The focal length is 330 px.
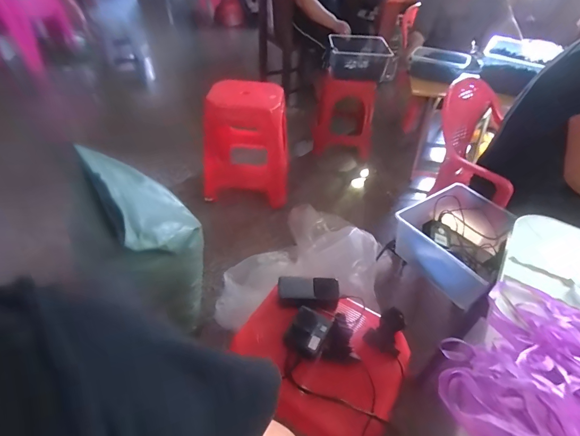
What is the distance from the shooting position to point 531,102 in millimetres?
1003

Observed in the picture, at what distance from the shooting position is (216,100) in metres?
1.32

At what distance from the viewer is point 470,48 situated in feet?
6.33

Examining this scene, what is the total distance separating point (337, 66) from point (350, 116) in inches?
10.73

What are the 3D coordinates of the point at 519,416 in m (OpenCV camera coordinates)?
(0.223, 0.192, 0.320)

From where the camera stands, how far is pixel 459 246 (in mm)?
1021

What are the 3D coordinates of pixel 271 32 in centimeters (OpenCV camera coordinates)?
(-13.6, -137.3, 244.0)

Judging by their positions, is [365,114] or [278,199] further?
[365,114]

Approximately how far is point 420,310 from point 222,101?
1.17 meters

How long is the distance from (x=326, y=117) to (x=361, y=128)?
0.745ft

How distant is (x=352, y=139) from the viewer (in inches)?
76.36

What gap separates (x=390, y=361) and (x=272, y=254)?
2.343 feet

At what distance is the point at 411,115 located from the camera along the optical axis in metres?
2.14

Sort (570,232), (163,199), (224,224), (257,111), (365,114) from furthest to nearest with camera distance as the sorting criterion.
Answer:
(365,114) → (224,224) → (257,111) → (163,199) → (570,232)

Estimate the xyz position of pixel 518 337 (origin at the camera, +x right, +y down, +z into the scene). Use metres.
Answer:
(0.281, 0.147, 0.405)

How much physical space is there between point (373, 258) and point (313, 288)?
0.43 metres

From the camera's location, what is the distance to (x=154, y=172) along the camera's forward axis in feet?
5.46

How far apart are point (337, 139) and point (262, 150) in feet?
1.67

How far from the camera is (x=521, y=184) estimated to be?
113.7cm

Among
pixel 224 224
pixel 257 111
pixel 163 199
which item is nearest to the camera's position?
pixel 163 199

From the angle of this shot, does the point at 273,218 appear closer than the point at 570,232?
No

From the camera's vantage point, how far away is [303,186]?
6.964 feet

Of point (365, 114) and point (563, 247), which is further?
point (365, 114)
